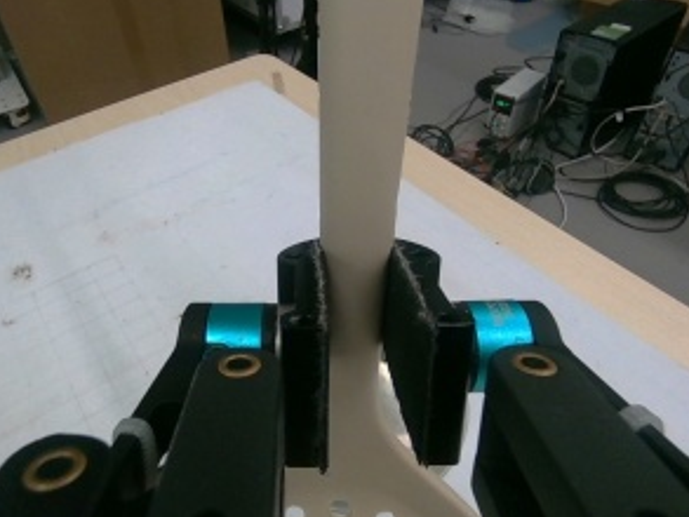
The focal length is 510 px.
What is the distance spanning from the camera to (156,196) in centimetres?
48.2

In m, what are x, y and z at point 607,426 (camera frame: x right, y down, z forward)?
(0.029, 0.018, 0.058)

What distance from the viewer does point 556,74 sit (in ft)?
5.015

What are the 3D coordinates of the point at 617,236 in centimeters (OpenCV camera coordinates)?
(71.3, -5.8, 140.7)

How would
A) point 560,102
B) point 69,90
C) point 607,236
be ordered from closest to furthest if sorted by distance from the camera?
point 607,236 → point 560,102 → point 69,90

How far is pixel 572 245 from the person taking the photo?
0.445 metres

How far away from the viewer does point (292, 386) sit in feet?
0.253

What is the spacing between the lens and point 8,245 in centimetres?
43.3

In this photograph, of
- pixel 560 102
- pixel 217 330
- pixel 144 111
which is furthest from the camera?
pixel 560 102

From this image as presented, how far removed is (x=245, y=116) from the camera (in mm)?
588

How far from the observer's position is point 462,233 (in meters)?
0.441

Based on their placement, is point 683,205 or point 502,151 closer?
point 683,205

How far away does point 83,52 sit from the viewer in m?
1.720

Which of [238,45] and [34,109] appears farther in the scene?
[238,45]

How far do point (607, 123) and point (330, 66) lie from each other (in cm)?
167.7

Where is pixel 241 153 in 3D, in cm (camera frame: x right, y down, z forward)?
(-10.9, -11.0, 53.1)

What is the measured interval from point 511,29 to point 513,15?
0.149 meters

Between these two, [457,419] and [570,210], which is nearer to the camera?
[457,419]

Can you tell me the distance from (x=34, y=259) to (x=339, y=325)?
1.346 ft

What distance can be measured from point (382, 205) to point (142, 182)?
45.9 cm

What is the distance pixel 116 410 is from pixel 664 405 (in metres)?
0.345

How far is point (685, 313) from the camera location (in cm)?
39.1

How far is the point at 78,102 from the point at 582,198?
1724mm
